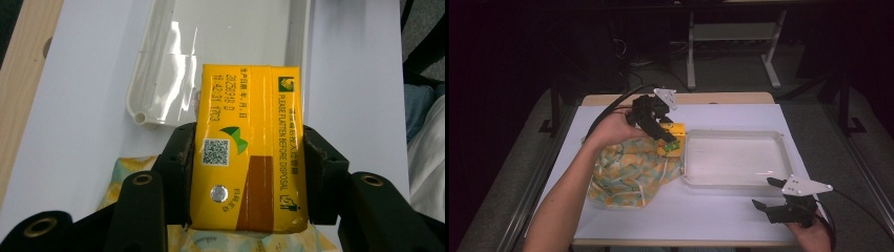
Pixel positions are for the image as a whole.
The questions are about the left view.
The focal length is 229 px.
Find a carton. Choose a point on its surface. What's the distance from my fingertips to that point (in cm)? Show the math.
Where the fingertips would meet: pixel (242, 141), depth ≈ 11.4 cm
Carton: pixel (246, 152), depth ≈ 8.6 cm
Forward = object depth - fingertip depth = 8.6 - 11.4 = -2.8 cm
Right of the fingertips ≈ 0.0 cm
Down from the fingertips ≈ 0.3 cm
Straight-line distance = √(forward² + right² + down²) = √((-2.8)² + 0.0² + 0.3²) = 2.8 cm
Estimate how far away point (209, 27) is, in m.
0.332
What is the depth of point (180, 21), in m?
0.339
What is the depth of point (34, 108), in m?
0.325
